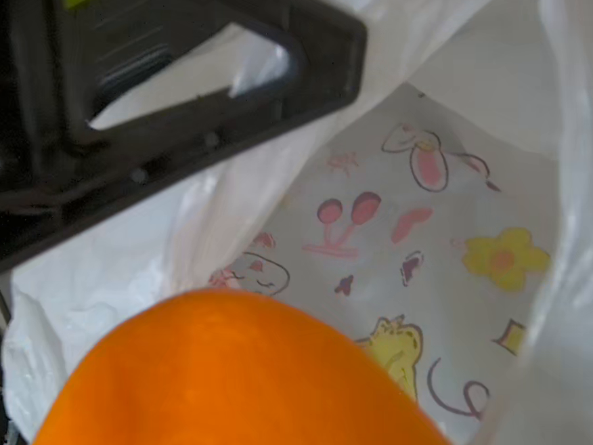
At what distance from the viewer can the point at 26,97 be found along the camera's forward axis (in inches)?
2.76

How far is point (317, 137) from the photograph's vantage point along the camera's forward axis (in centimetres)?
9.9

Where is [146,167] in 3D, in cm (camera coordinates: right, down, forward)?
(-2.9, -1.0, 8.4)

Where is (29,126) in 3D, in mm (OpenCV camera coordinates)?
(-46, -15, 72)

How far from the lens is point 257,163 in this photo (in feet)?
0.325

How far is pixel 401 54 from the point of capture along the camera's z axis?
0.100 m

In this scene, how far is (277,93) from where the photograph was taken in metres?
0.088

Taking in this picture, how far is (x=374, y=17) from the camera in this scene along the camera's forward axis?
9.6 centimetres

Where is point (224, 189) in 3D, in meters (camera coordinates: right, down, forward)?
(-0.016, -0.007, 0.100)

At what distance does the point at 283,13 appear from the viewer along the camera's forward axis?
0.082 meters

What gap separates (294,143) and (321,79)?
14 millimetres

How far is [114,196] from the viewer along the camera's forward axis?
0.082 meters

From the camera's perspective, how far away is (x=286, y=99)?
90 millimetres
